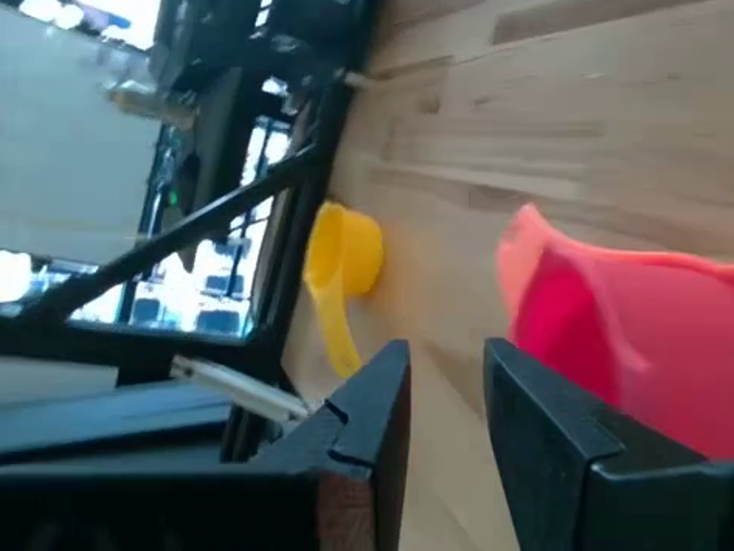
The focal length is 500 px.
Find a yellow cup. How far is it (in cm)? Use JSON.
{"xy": [343, 261], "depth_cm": 36.8}
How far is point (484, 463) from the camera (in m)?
0.260
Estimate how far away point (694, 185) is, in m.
0.192
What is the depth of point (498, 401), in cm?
9.2
